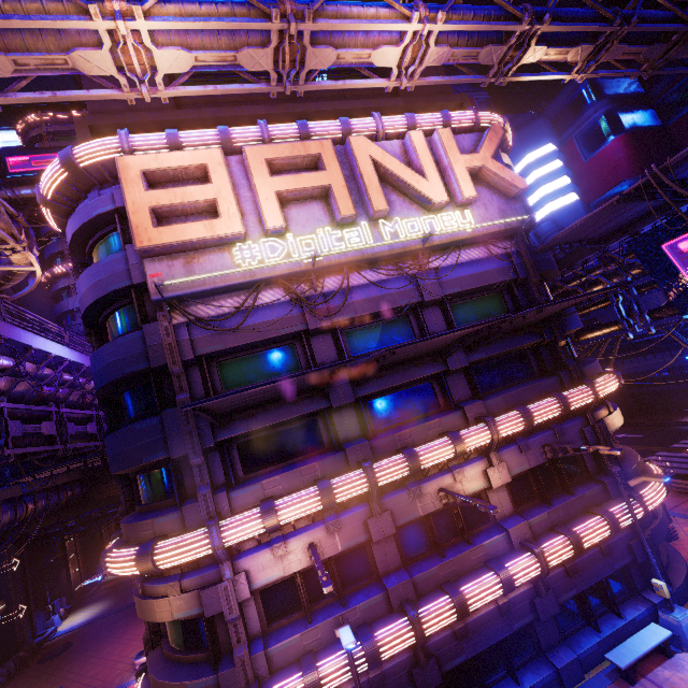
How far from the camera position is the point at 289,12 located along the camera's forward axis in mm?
11133

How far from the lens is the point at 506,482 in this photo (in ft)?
43.3

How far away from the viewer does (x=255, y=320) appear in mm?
12633

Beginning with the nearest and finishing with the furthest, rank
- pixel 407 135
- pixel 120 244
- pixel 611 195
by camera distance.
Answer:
1. pixel 120 244
2. pixel 407 135
3. pixel 611 195

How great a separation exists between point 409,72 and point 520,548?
63.0 feet

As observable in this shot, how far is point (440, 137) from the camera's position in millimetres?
14398

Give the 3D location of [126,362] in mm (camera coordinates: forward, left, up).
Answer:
(11602, 7342, -634)

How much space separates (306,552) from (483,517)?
7.07 meters

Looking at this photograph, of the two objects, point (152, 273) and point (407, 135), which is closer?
point (152, 273)

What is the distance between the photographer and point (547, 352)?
51.4 ft

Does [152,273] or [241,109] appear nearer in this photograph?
[152,273]

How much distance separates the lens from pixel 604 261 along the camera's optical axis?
18109 millimetres

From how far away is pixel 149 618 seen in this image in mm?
10750

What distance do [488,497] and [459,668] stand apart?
5.80m

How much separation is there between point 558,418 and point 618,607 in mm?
7298

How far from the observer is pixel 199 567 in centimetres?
1071

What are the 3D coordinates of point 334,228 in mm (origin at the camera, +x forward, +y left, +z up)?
(13023, 346, 4375)

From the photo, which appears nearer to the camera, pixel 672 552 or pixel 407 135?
pixel 407 135

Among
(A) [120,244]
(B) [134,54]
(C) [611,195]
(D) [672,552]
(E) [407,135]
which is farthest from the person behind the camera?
(C) [611,195]

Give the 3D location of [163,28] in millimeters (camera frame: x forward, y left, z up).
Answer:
(10164, 5320, 9322)

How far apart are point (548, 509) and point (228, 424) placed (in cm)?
1268

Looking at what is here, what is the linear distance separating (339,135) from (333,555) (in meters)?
16.4

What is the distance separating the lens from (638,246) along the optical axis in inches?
615
